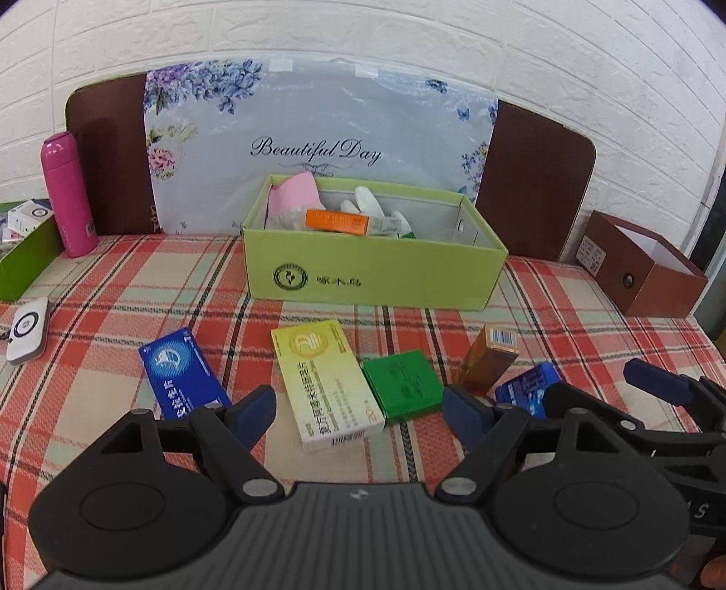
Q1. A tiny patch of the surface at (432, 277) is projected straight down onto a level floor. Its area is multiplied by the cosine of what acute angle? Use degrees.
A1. 89°.

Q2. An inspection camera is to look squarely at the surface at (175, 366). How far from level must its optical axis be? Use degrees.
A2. 89°.

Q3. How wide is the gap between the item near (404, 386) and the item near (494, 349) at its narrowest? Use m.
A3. 0.018 m.

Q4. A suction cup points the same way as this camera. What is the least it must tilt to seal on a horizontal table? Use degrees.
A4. 51°.

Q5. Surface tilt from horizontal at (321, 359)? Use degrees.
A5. 1°.

